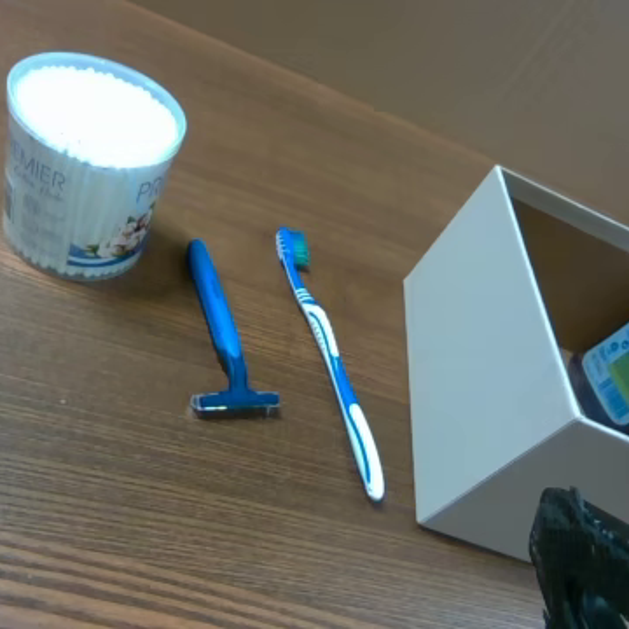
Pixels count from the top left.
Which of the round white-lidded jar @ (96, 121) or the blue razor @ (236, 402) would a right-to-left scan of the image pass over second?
The round white-lidded jar
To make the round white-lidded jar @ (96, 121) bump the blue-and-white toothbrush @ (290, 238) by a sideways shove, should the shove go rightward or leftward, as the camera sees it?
Rightward
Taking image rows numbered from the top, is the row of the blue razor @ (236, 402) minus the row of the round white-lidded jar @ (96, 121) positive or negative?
Positive
